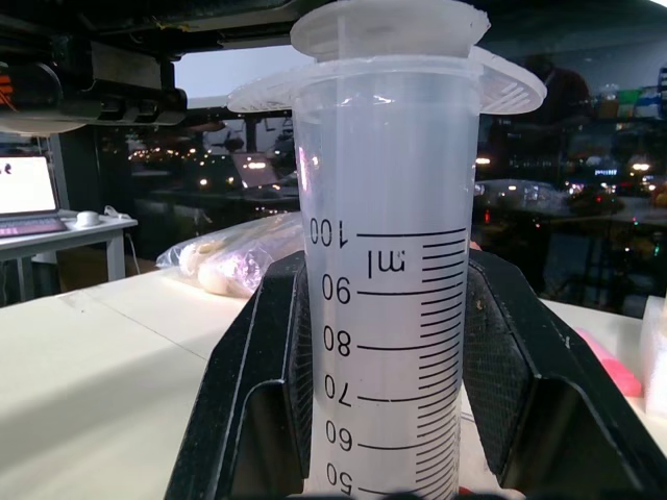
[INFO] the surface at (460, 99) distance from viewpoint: 7 cm
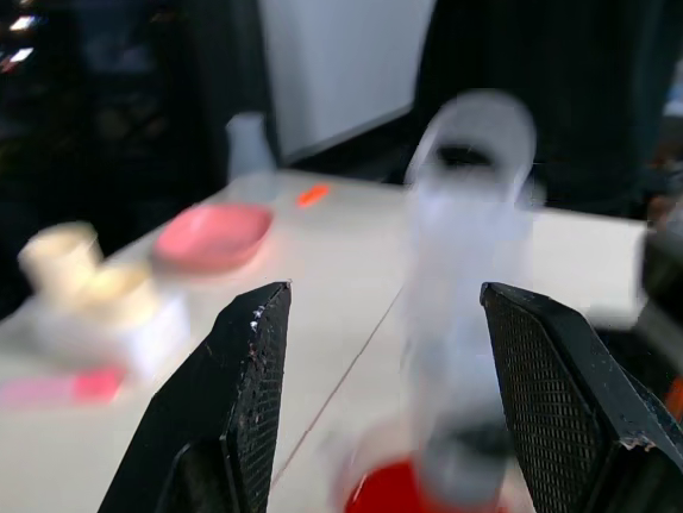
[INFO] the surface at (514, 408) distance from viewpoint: 8 cm
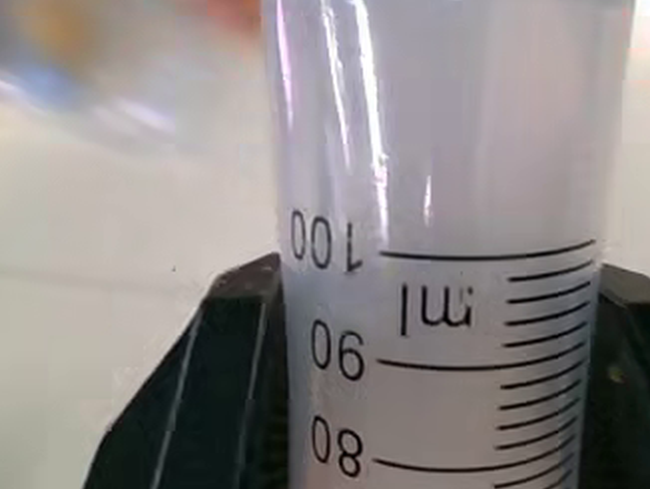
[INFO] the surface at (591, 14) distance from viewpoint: 7 cm
